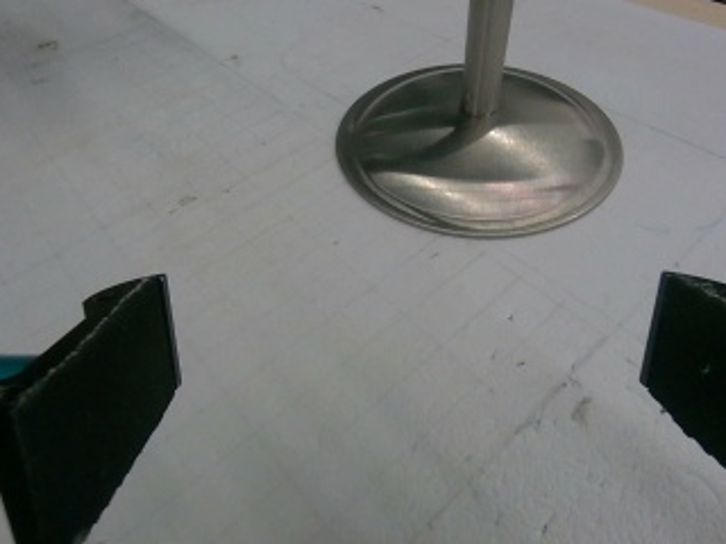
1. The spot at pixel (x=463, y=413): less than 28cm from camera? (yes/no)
Yes.
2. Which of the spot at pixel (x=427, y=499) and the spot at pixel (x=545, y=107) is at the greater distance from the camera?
spot at pixel (x=545, y=107)
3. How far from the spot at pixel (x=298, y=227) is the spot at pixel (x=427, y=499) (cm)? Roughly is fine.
13
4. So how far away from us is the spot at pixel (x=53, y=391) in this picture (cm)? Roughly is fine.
6
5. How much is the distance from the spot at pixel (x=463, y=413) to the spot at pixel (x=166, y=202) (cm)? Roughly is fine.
18
